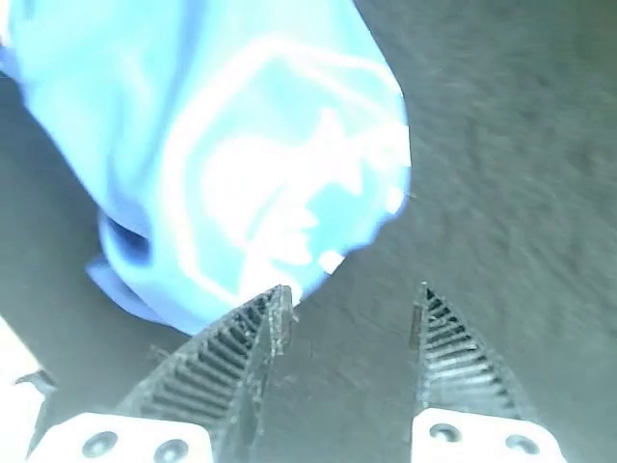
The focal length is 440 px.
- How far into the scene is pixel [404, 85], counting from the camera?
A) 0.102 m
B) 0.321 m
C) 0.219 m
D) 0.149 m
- C)
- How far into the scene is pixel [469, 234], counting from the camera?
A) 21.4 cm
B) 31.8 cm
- A)
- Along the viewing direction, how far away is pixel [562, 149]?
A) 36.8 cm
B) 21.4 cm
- B)
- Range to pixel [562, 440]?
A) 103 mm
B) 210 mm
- B)
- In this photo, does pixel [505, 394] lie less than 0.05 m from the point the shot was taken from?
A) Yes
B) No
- B)
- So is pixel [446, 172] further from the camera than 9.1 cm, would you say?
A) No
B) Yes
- B)
